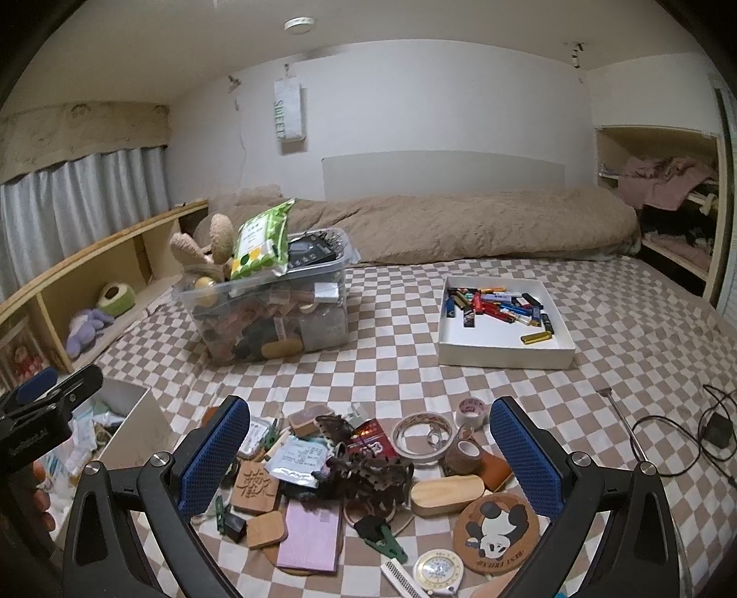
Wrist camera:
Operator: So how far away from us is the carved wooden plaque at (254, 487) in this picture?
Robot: 30.4 centimetres
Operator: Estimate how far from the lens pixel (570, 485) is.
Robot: 5.5 centimetres
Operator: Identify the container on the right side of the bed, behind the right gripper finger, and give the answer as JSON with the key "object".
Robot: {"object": "white box holding small colourful items"}
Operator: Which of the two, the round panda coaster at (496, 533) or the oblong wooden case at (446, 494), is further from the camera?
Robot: The oblong wooden case
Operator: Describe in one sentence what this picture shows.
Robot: A gripper with blue pads reaches over a brown-and-white checked bed covered with small odds and ends, with a clear plastic bin and a white box of small colourful items behind them.
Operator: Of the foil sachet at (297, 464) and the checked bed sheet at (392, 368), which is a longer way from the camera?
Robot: The checked bed sheet
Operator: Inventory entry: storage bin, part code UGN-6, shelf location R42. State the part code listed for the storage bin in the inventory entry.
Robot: UGN-6
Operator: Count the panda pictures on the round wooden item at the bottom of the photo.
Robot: One panda
